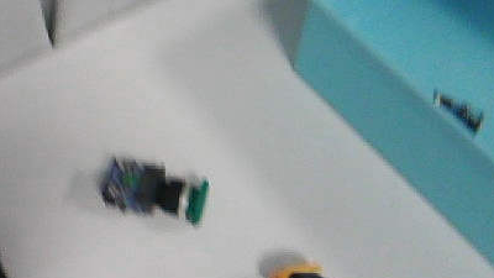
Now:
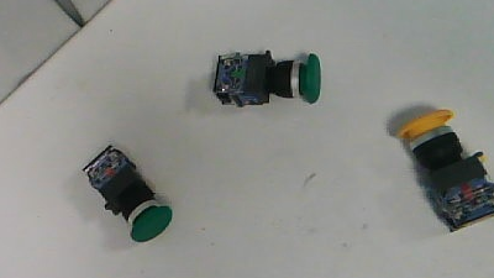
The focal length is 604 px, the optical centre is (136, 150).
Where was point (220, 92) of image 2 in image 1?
[106, 191]
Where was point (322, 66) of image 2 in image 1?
[210, 192]
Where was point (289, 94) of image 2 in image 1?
[175, 212]
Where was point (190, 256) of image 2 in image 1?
out of view
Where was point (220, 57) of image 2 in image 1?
[115, 159]
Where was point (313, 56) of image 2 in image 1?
[206, 183]
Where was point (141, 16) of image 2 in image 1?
[39, 92]
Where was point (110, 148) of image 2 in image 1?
out of view
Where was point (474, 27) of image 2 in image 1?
[348, 190]
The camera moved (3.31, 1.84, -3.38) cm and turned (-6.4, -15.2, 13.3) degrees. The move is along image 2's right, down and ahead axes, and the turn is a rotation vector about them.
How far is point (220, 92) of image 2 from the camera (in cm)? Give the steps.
Match in image 1: (106, 191)
Lens distortion: small
With the camera's turn undone = (106, 191) rotated by (6.4, 15.2, -13.3) degrees = (270, 111)
Parallax in x = 270 − 220 = 50 px
Pixels from centre = 270 − 136 = 134 px
Depth = (focal length × move right − pixels from centre × move ahead) ÷ parallax = (604 × 3.31 − 134 × (-3.38)) ÷ 50 = (1999.24 − (-452.92)) ÷ 50 = 2452.16 ÷ 50 = 49.0 cm
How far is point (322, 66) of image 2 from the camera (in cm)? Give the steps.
Match in image 1: (210, 192)
Lens distortion: small
With the camera's turn undone = (210, 192) rotated by (6.4, 15.2, -13.3) degrees = (381, 86)
Parallax in x = 381 − 322 = 59 px
Pixels from centre = 381 − 136 = 245 px
Depth = (focal length × move right − pixels from centre × move ahead) ÷ parallax = (604 × 3.31 − 245 × (-3.38)) ÷ 59 = (1999.24 − (-828.1)) ÷ 59 = 2827.34 ÷ 59 = 47.9 cm
